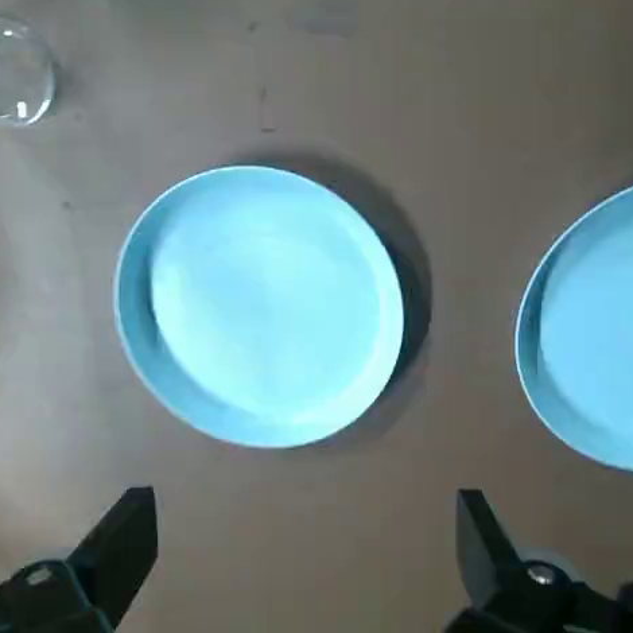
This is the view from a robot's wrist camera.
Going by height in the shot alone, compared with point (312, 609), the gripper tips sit higher.
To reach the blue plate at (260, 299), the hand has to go left.
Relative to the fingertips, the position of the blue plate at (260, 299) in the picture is higher.
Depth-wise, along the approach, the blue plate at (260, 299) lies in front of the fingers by 7 in.
